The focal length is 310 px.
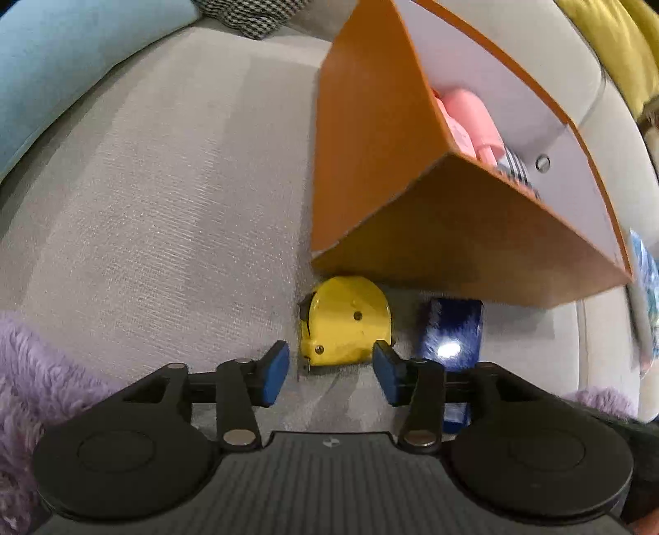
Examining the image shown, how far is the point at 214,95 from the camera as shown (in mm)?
187

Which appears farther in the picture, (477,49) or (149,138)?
(477,49)

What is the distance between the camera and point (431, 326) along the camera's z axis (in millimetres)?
191

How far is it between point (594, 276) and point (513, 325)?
99 millimetres

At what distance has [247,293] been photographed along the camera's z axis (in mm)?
160

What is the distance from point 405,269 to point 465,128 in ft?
0.559

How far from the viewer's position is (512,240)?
0.125 meters

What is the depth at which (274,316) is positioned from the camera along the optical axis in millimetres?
164

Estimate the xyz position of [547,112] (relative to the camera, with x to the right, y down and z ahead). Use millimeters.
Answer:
(251, -190, 254)

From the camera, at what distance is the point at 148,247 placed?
0.142 m

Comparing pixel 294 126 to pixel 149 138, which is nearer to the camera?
pixel 149 138

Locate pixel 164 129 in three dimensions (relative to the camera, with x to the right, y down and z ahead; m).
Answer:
(-0.110, -0.096, 0.163)

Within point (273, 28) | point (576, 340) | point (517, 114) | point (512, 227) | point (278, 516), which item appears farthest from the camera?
point (576, 340)

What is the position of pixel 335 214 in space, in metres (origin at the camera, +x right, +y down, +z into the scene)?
(0.001, -0.031, 0.152)

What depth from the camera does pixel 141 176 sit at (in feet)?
0.489

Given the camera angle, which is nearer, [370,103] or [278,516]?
[278,516]

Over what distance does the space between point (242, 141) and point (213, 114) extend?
33mm

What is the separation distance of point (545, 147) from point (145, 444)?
0.447m

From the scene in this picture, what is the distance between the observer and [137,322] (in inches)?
5.14

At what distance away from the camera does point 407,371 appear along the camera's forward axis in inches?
4.05

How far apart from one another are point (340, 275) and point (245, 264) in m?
0.056

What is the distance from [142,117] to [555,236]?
0.252m

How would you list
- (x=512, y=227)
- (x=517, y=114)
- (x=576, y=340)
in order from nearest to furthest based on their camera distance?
1. (x=512, y=227)
2. (x=517, y=114)
3. (x=576, y=340)
